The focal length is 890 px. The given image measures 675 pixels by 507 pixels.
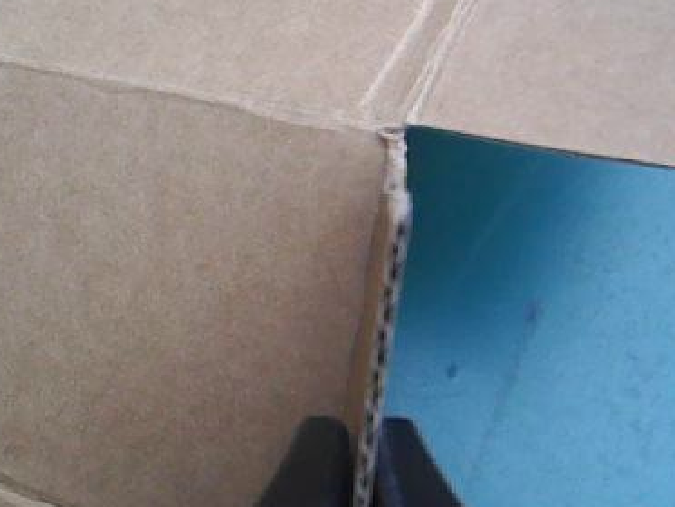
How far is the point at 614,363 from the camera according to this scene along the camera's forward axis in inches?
12.91

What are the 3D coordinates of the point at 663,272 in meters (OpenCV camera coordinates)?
(0.122, 0.007, 0.334)

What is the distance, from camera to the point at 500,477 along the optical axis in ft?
1.05

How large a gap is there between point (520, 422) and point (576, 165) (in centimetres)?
10.0

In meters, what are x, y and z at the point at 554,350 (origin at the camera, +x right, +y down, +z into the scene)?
(0.080, 0.036, 0.329)

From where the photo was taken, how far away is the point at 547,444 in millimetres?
322

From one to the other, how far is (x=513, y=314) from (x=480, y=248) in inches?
1.07

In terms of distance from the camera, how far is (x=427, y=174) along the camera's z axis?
34.2 cm

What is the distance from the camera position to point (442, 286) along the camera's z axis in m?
0.33

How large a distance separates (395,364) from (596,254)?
87mm

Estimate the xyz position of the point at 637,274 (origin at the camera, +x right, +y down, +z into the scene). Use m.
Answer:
(0.112, 0.008, 0.334)

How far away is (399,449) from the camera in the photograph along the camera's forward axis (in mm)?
110

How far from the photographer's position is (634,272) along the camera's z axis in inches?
13.16

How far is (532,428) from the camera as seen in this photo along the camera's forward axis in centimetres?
32.4

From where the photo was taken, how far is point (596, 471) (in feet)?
1.05
